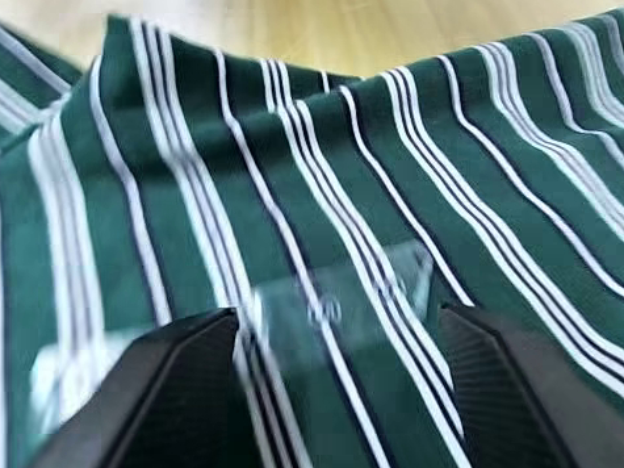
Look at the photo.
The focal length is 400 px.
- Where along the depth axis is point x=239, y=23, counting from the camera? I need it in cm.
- Roughly 19.6 cm.
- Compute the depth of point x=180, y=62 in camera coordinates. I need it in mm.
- Roughly 146 mm.
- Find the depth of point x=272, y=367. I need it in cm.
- Roughly 10.4 cm.
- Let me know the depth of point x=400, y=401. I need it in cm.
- Roughly 9.8 cm.
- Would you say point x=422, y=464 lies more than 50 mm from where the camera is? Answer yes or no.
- Yes.
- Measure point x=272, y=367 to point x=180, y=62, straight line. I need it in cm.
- Roughly 10.7 cm.
